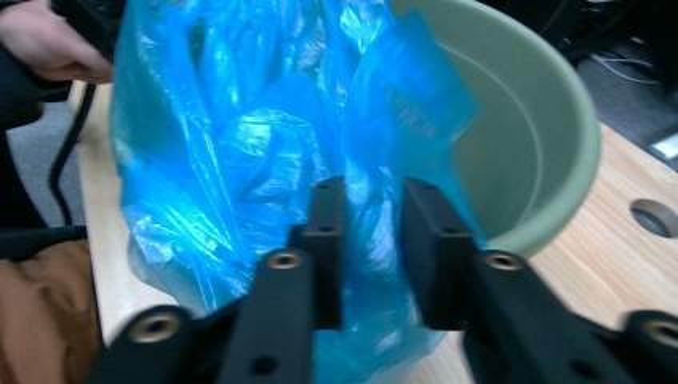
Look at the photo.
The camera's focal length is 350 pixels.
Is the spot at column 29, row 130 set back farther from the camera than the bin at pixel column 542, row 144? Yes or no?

Yes.

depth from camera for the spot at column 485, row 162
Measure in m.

Approx. 0.222 m.

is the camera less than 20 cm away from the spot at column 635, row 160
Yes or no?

No.

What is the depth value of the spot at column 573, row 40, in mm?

Approx. 1545 mm.

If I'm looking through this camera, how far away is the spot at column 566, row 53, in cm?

Approx. 150.9 cm.

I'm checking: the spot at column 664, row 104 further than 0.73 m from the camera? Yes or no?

Yes.

